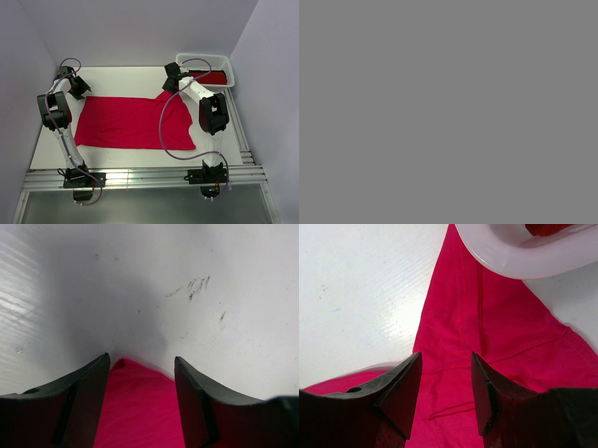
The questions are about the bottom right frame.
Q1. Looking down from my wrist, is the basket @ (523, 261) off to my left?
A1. No.

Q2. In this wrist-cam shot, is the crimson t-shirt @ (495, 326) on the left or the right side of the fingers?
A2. Right.

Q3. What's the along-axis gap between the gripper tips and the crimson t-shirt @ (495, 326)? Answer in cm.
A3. ~5.5 centimetres.

